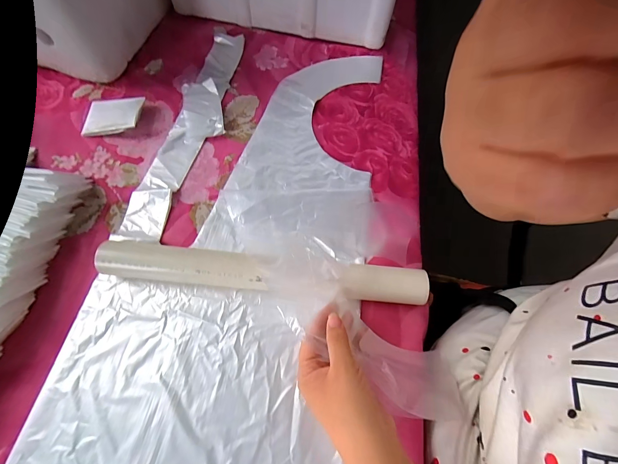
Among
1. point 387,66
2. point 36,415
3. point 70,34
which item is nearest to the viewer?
point 36,415

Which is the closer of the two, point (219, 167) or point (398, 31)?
point (219, 167)

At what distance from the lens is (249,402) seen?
298 mm

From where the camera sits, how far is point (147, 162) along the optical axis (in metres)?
0.416

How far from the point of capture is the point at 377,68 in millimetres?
526

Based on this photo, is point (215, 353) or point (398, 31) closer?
point (215, 353)

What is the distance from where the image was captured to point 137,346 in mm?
315

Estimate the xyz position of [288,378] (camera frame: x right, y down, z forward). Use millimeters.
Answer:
(-22, 152, 310)

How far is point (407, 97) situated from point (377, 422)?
48.2cm

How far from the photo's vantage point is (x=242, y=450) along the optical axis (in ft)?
0.926

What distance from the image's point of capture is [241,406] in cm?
29.6

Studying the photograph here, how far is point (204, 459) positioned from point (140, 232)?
0.254 metres

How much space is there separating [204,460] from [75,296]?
22.5 cm

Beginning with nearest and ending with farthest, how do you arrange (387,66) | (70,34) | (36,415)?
1. (36,415)
2. (70,34)
3. (387,66)

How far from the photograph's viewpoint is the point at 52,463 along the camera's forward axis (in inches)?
10.51

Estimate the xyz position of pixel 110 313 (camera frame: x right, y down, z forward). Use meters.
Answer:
(-0.218, 0.089, 0.326)

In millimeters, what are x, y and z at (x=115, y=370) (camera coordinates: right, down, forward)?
(-199, 142, 305)

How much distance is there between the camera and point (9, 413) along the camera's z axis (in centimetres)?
28.5

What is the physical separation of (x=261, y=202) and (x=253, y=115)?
16.6cm

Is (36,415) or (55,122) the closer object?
(36,415)

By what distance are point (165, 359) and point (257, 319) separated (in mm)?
103

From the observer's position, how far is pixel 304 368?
0.876 feet

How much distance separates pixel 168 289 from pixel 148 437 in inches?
5.63
